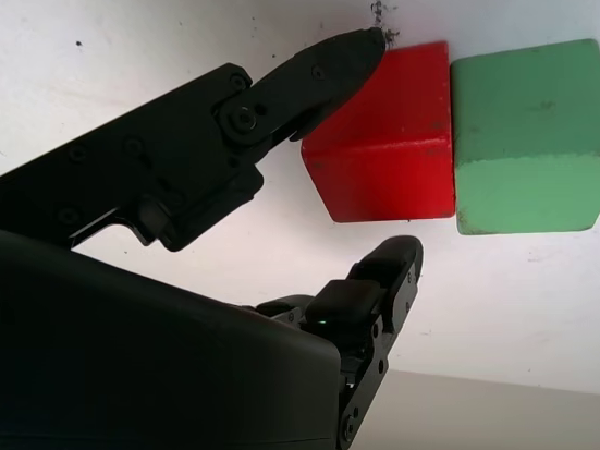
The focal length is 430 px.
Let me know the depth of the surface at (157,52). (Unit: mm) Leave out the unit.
176
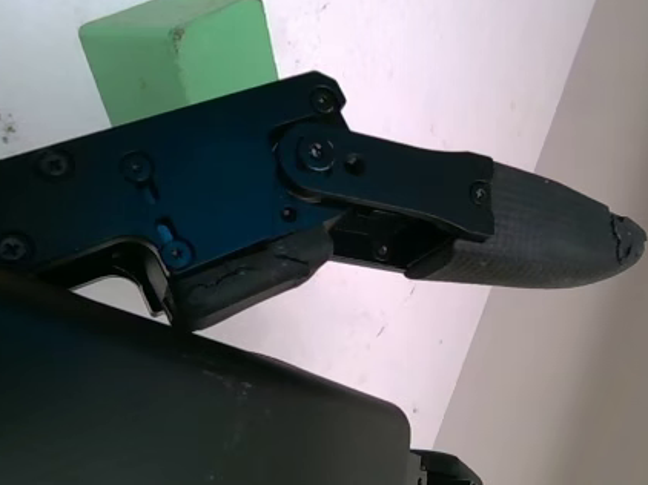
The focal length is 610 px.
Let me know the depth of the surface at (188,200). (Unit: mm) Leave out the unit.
84
